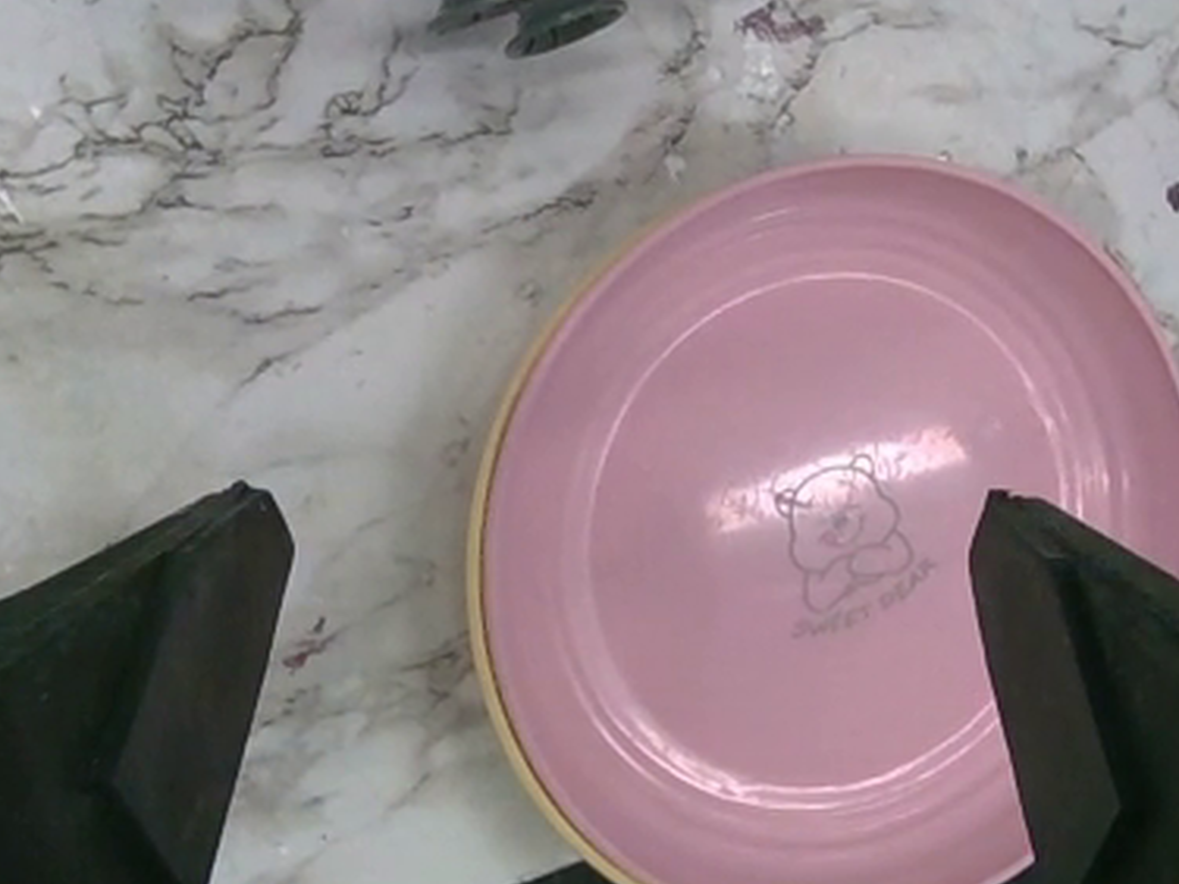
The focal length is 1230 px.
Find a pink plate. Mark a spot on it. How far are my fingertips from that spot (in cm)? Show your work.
Where the fingertips would meet: at (625, 525), depth: about 14.9 cm
Pink plate: at (766, 431), depth: about 32.5 cm
Ahead = object depth - fingertip depth = 32.5 - 14.9 = 17.6 cm
Right of the fingertips: about 2.9 cm
Down from the fingertips: about -0.2 cm
Total distance = sqrt(ahead^2 + right^2 + down^2) = sqrt(17.6^2 + 2.9^2 + (-0.2)^2) = 17.8 cm
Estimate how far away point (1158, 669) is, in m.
0.099
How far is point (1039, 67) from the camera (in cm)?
37.1
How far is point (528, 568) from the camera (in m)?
0.297
